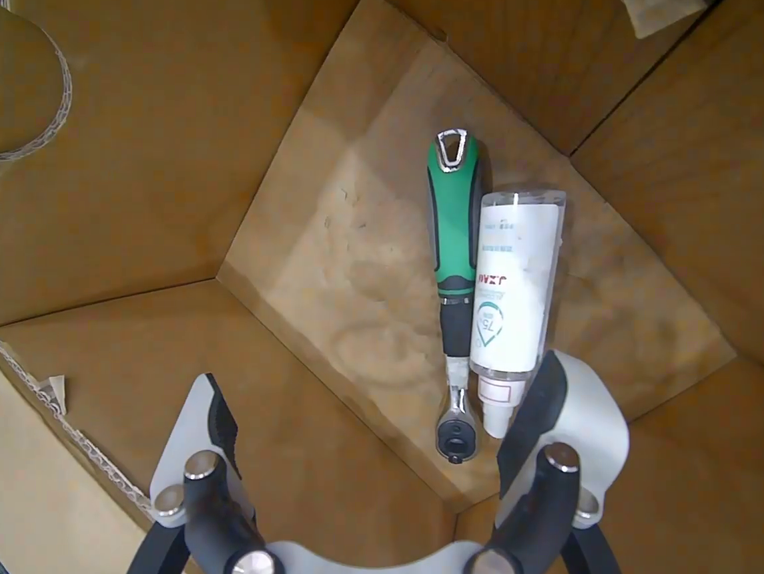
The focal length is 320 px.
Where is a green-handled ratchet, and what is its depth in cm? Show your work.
Location: (453, 242)
Endpoints: (454, 129), (454, 462)
Size in the image = 462 − 129 = 333 px
True size ≈ 20.5 cm
Distance = focal length × true size / size in the image = 320 × 20.5 / 333 = 19.7 cm
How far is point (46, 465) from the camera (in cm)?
13.4
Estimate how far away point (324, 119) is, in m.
0.202
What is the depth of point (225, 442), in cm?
9.4
